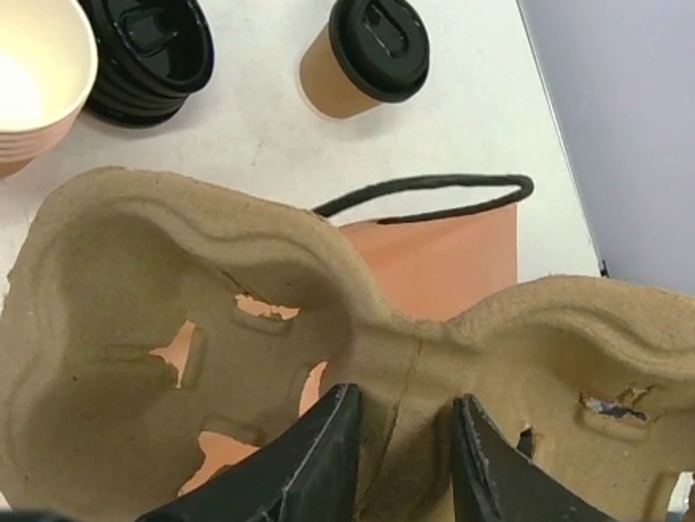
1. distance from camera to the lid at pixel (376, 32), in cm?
46.6 centimetres
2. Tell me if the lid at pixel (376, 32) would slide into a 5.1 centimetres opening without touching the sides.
no
